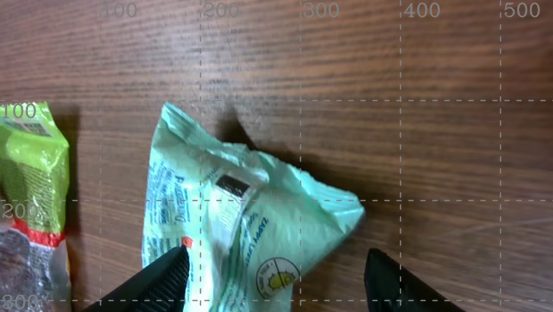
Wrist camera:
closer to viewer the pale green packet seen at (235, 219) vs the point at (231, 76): the pale green packet seen at (235, 219)
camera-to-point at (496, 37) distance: 8.3 cm
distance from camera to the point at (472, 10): 8.4 cm
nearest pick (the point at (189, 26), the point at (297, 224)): the point at (297, 224)
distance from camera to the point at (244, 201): 8.7 cm
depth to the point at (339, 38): 10.1 cm
